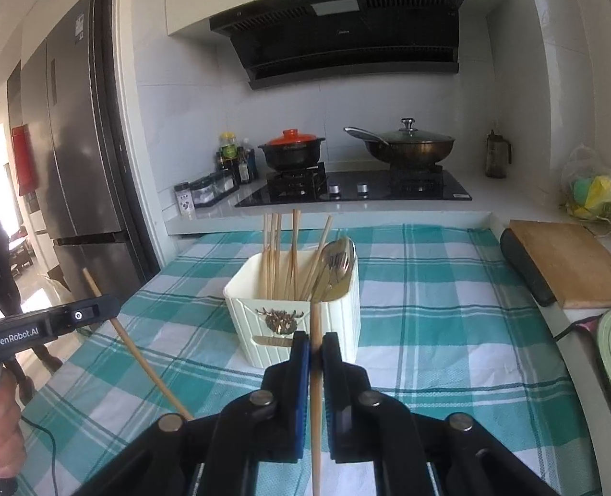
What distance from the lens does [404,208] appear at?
74.8cm

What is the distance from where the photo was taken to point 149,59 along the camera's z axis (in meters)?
0.78

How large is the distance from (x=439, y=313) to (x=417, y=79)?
1044 millimetres

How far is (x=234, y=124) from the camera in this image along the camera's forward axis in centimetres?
132.6

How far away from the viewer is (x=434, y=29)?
30.89 inches

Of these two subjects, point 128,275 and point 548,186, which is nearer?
point 548,186

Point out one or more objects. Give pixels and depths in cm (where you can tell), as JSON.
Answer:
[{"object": "cream ribbed utensil holder", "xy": [342, 322], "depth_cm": 32.9}, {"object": "wok", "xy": [409, 145], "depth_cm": 81.2}, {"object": "red-lidded pot", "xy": [291, 153], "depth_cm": 99.0}, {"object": "wooden cutting board", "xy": [573, 265]}]

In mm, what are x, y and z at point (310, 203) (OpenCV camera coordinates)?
(16, -136, 889)

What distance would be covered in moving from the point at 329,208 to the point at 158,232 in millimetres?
592

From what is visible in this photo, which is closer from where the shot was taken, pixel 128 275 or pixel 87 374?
pixel 87 374

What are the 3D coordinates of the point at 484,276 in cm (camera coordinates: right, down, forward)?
(35.2, 5.3, 50.4)

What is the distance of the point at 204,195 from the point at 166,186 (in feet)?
0.48

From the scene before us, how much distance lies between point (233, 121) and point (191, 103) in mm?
288

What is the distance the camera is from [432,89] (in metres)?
1.03

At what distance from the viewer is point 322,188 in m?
1.03

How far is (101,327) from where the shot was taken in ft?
1.72

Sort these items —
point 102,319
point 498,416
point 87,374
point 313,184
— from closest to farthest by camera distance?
point 102,319, point 498,416, point 87,374, point 313,184

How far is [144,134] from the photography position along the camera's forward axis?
83.1 centimetres
